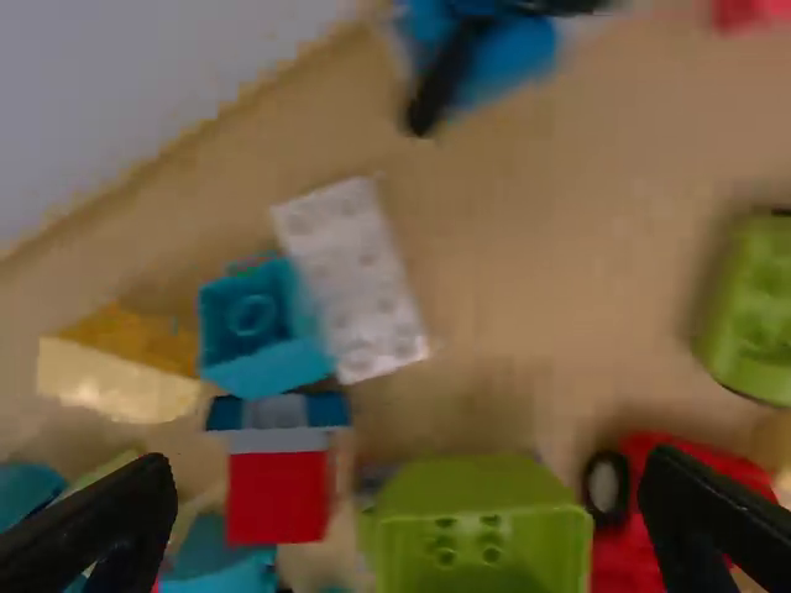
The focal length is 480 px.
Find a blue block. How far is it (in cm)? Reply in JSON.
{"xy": [262, 345], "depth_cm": 14.6}
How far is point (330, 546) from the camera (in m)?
0.200
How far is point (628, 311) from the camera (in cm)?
17.3
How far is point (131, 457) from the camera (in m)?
0.190
